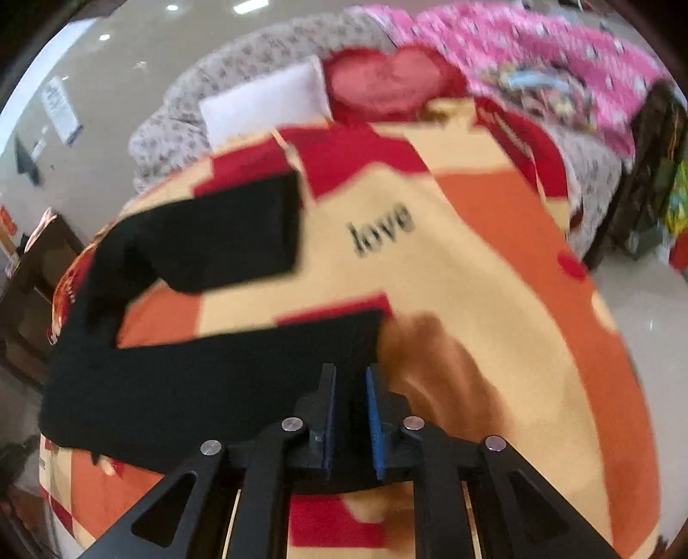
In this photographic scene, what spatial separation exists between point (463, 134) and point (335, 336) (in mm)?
264

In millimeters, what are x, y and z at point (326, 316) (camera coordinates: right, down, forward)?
(-13, 7, 184)

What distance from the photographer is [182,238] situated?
0.771 ft

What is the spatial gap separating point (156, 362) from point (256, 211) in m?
0.172

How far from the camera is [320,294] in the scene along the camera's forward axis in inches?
8.10

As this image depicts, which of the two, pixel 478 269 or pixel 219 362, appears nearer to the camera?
pixel 478 269

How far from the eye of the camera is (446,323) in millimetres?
165

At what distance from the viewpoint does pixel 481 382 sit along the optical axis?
139mm

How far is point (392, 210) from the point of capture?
199mm

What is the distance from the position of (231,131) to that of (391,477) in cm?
83.9

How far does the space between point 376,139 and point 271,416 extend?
28.1 cm

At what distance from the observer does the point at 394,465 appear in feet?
0.215

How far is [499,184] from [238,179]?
28.1cm

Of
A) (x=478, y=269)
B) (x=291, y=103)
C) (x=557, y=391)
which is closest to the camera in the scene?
(x=557, y=391)

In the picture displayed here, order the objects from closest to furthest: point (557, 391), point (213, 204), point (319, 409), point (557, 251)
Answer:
1. point (319, 409)
2. point (557, 391)
3. point (557, 251)
4. point (213, 204)

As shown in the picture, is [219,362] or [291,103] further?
[291,103]

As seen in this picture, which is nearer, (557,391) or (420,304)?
(557,391)

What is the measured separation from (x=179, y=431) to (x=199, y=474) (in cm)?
13.8

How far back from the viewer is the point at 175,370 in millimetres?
184

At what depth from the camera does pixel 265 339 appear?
0.183 meters

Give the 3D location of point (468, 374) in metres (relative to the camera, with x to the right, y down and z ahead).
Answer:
(0.074, 0.042, 0.144)

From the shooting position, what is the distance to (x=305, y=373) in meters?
0.162

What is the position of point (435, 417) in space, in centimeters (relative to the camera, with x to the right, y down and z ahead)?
(5.2, 6.5, 13.7)
